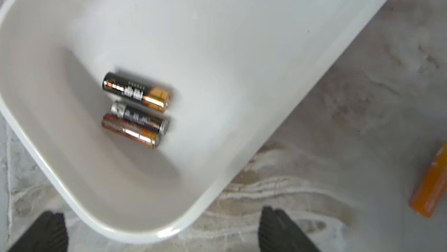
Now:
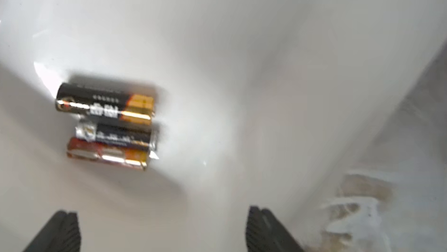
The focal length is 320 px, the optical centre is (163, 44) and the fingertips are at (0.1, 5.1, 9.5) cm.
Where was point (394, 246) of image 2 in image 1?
out of view
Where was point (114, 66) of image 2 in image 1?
[148, 68]
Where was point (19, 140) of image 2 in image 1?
[73, 106]
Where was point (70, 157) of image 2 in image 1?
[103, 127]
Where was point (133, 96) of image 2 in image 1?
[154, 88]
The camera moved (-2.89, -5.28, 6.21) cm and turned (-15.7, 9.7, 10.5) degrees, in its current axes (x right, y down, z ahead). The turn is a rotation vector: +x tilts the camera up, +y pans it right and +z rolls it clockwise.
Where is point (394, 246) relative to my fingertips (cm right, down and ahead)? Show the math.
Same point in image 1: out of view, so can't triangulate
Depth by eye ≈ 17.4 cm
Right of the camera ≈ 12.6 cm
Down from the camera ≈ 10.2 cm
Offset = (right, down, depth) - fingertips = (12.6, 10.2, 17.4) - (0.1, 5.1, 9.5) = (12.5, 5.1, 7.9) cm
Between the fingers? no
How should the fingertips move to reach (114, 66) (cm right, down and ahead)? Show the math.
Same point in image 1: (148, 68)
Lens distortion: small
Corrected for the turn = (148, 68) rotated by (15.7, -9.7, -10.5) degrees = (89, -13)
Shift in y = -13 - 66 = -79 px
Pixels from centre = -13 - 44 = -57 px
Depth = (focal length * move down - pixels from centre * move ahead) / shift = (320 * (-5.28) - (-57) * 6.21) / (-79) = (-1689.6 - (-353.97)) / (-79) = -1335.63 / (-79) = 16.9 cm
Right of the camera = (x - centre x) * depth / focal length = (114 - 163) * 16.9 / 320 = -2.6 cm
Down from the camera = (y - centre y) * depth / focal length = (66 - 44) * 16.9 / 320 = 1.2 cm
Offset = (right, down, depth) - fingertips = (-2.6, 1.2, 16.9) - (0.1, 5.1, 9.5) = (-2.7, -3.9, 7.4) cm
Between the fingers? no
